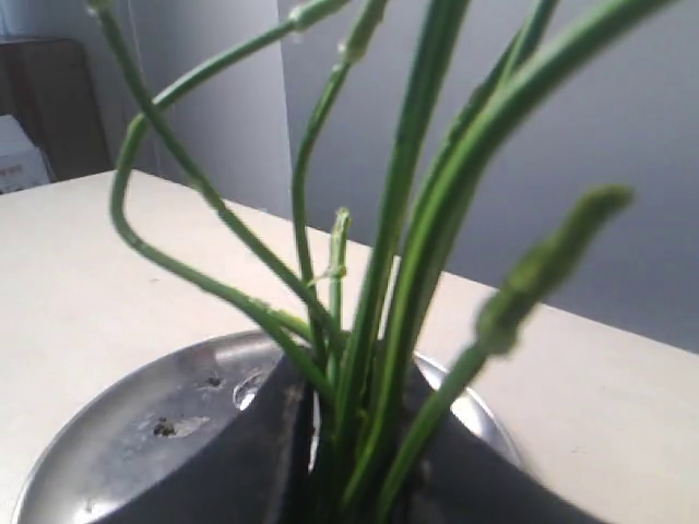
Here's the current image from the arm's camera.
pixel [602, 328] distance from viewpoint (centimetres): 44.3
pixel [634, 438] depth estimate (centimetres): 32.8
pixel [656, 334] depth (centimetres): 57.5
pixel [146, 185] z-depth (centimetres): 82.9
pixel [45, 194] depth (from camera) (centimetres): 78.2
